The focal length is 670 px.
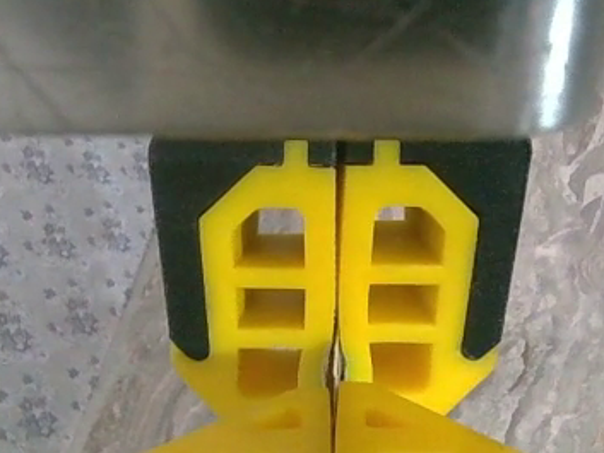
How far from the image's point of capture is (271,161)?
0.094 meters

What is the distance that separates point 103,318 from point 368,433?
74.5 centimetres

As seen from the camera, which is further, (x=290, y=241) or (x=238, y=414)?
(x=290, y=241)

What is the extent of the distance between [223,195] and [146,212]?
2.652 feet

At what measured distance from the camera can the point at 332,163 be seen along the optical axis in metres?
0.094

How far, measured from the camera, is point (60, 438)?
69.7 centimetres

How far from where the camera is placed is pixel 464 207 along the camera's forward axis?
3.82 inches

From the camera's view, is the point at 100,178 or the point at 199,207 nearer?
the point at 199,207

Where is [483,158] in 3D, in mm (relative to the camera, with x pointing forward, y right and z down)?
(93, 25, -10)

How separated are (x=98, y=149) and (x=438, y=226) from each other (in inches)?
31.14

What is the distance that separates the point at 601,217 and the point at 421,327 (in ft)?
1.501

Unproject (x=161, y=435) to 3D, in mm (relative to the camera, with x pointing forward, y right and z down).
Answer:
(623, -126, 187)

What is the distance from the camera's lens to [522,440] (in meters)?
0.441

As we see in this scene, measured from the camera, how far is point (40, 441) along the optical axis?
0.676 m

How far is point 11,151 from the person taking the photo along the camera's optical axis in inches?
28.55

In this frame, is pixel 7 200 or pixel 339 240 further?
pixel 7 200

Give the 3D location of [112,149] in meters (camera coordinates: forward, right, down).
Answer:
(0.856, -0.241, -0.099)

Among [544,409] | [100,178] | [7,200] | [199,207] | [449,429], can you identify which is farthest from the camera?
[100,178]

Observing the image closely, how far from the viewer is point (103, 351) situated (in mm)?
770

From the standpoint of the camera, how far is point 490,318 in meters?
0.106

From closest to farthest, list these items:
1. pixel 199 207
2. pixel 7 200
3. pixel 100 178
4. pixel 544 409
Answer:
pixel 199 207 < pixel 544 409 < pixel 7 200 < pixel 100 178

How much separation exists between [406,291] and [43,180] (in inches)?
28.18
